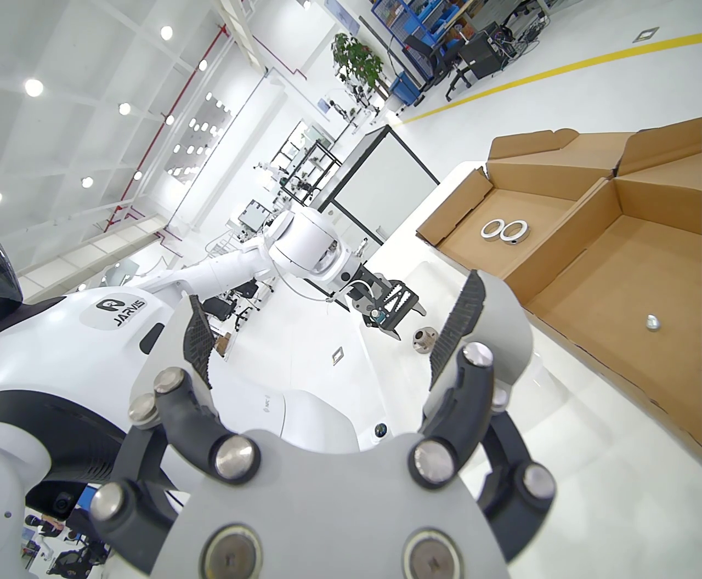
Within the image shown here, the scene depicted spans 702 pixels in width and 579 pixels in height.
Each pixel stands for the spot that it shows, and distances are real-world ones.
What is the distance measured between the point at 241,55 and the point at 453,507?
277.60 inches

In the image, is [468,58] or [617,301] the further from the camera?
[468,58]

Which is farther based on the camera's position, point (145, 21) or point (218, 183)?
point (218, 183)

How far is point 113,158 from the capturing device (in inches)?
183.23

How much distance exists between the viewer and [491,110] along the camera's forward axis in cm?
245.1

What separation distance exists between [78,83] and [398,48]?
452.5 cm

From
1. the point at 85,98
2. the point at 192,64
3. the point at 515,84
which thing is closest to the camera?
the point at 515,84

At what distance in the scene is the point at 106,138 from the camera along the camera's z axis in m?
4.217

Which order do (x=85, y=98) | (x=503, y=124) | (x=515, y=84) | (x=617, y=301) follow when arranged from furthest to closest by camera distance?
(x=85, y=98) → (x=515, y=84) → (x=503, y=124) → (x=617, y=301)

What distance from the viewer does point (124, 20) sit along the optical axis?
3.006 m

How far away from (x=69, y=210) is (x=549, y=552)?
674.7cm

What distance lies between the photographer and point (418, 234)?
67.0cm

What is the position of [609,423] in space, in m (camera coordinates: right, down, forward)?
(0.285, 0.149, 0.249)

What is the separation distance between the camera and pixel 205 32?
4499 millimetres

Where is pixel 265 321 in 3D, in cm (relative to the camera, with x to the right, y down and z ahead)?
(-116.8, 64.6, 415.7)

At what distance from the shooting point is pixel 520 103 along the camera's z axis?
2.104 meters

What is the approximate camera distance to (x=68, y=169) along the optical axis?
12.795 feet

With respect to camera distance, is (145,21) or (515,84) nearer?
(515,84)

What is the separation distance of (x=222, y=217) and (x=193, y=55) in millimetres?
3046

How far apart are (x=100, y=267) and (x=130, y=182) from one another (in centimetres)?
186.1

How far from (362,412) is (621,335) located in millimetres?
1395

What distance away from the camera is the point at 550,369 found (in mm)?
324

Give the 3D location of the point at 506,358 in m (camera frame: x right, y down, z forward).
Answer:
(0.054, 0.025, 0.082)
